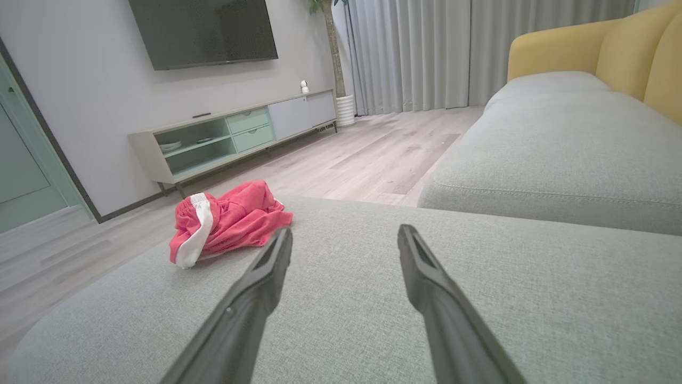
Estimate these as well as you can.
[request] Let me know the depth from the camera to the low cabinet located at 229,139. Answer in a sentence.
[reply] The z-distance from the camera to the low cabinet located at 229,139 is 83.6 inches.
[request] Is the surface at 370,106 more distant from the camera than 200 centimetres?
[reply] yep
